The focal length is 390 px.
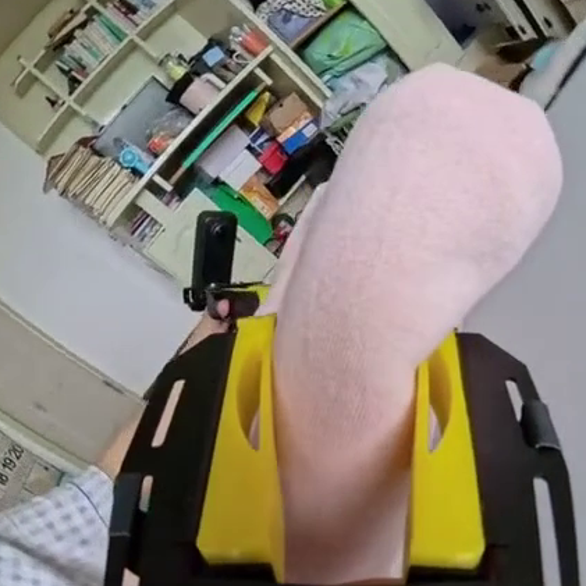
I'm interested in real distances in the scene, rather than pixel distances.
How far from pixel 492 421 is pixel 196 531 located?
0.206 ft

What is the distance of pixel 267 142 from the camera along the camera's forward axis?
2406mm

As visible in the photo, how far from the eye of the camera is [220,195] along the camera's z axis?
2.303 m

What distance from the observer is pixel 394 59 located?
2.079m

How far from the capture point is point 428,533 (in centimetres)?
5.5

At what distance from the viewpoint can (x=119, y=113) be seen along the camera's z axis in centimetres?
221.9

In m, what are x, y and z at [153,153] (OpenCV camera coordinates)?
(-0.819, -0.807, 2.144)

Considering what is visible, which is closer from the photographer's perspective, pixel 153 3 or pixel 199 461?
pixel 199 461

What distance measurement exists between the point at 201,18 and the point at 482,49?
72.33 inches

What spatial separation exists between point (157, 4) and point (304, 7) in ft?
3.187

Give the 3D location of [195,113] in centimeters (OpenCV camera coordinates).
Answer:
(-55.9, -99.9, 204.5)

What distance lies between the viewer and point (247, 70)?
6.243 feet

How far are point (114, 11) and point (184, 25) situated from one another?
1.560ft

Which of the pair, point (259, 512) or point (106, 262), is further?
point (106, 262)

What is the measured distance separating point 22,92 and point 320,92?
1.904 metres

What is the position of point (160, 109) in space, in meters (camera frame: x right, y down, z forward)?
(-0.838, -1.135, 2.233)

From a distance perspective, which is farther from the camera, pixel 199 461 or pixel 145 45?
pixel 145 45

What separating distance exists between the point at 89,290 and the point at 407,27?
271.4cm

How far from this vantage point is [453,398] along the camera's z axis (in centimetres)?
7.9

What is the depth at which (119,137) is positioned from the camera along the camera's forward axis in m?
2.222

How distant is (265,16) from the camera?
1868mm
